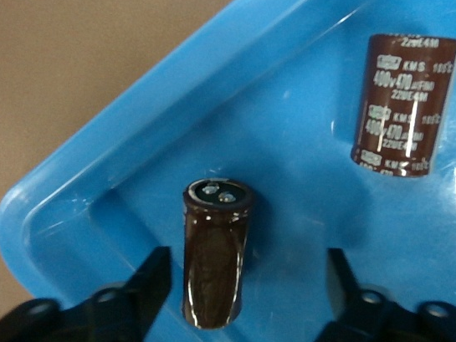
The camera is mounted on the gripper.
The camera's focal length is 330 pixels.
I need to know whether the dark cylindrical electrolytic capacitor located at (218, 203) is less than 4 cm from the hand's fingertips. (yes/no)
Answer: No.
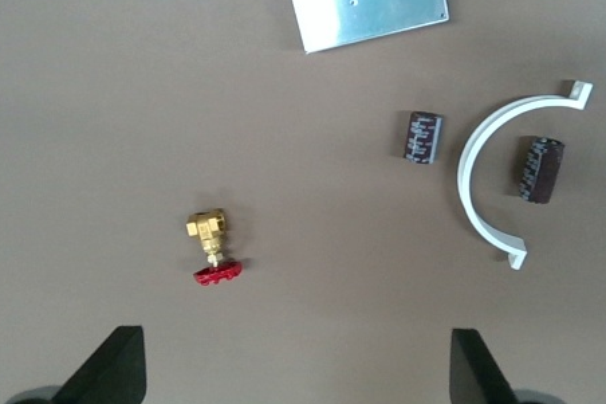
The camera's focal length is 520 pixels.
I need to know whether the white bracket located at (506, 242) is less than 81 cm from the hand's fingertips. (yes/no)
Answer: Yes.
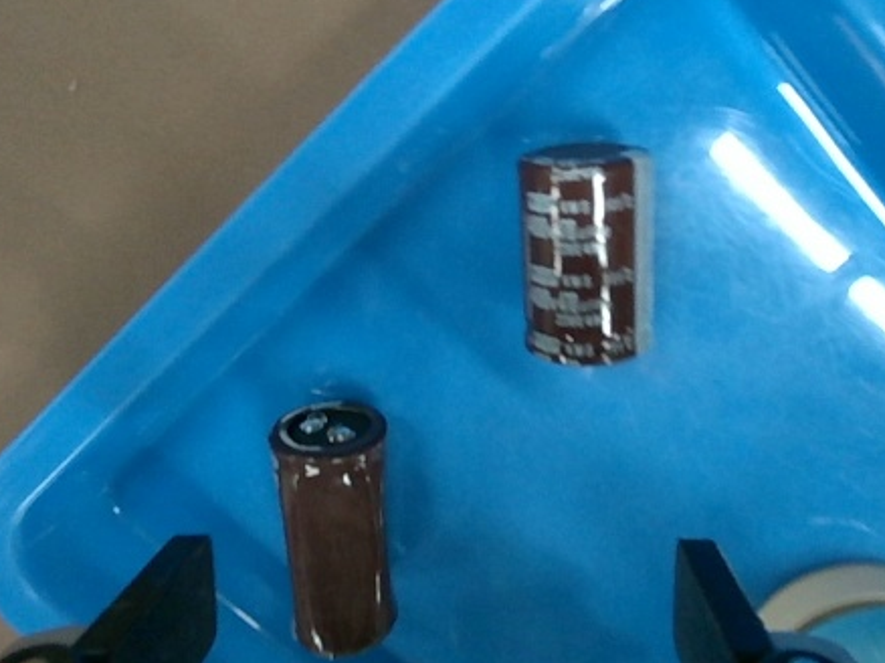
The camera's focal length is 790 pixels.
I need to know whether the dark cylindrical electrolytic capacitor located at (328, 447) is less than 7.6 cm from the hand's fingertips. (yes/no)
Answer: Yes.
